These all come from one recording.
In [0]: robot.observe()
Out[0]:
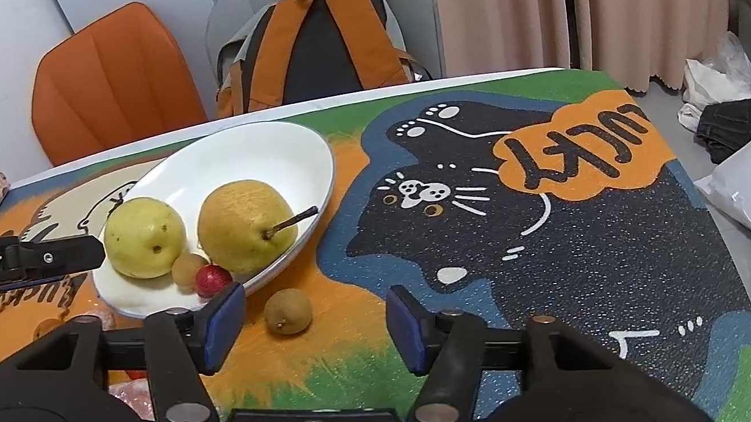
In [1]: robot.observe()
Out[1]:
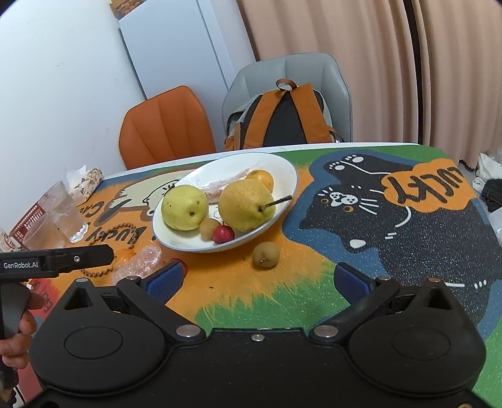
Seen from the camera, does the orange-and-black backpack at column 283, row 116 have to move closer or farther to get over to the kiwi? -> closer
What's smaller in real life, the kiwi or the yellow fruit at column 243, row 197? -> the kiwi
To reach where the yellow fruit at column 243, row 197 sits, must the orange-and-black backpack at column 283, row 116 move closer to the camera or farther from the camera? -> closer
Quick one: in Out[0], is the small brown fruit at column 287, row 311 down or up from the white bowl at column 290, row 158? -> down
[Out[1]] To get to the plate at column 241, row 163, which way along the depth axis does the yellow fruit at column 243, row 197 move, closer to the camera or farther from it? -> farther
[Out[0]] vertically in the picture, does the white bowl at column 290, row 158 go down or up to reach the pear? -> down
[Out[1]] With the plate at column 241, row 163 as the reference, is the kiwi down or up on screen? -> down
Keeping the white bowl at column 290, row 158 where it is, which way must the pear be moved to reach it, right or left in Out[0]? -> right
